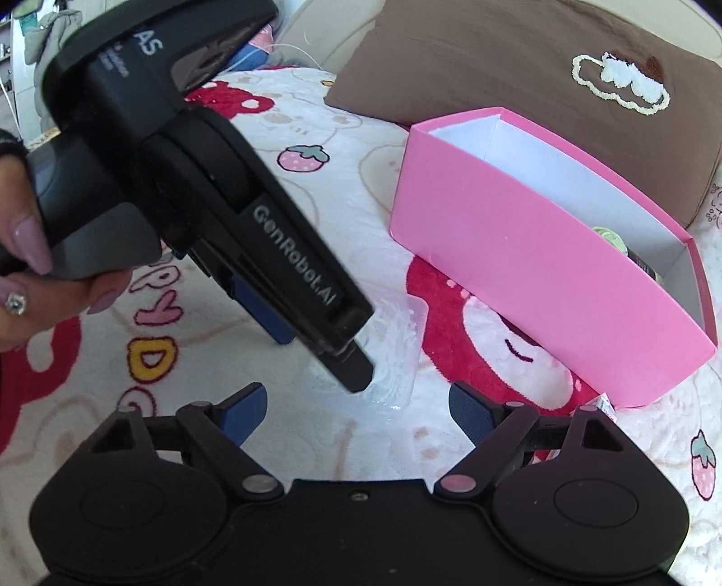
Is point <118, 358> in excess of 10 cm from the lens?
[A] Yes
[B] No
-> A
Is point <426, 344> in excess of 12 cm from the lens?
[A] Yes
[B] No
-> A
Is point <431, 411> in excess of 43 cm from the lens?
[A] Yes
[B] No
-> B
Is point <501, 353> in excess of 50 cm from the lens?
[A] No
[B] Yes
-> A
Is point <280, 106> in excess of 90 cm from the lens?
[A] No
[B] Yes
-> A
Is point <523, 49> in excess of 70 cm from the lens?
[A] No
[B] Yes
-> A
